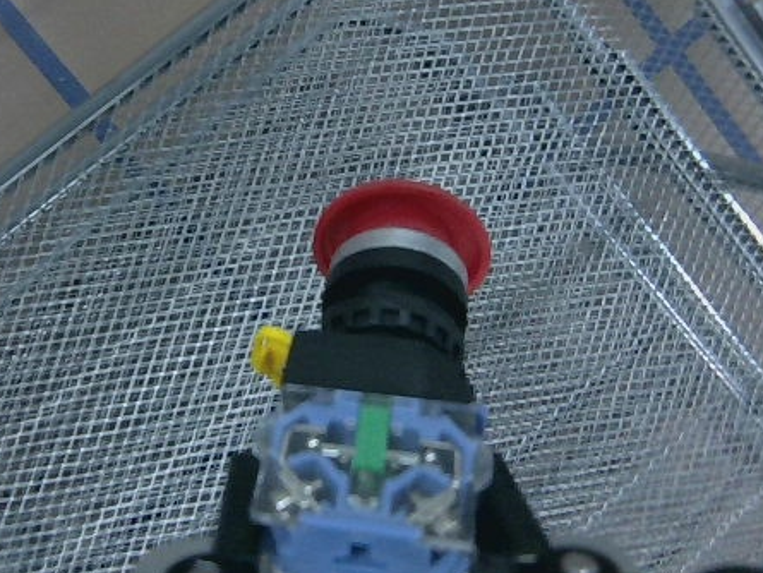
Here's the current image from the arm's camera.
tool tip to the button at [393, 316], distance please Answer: 1.5in.
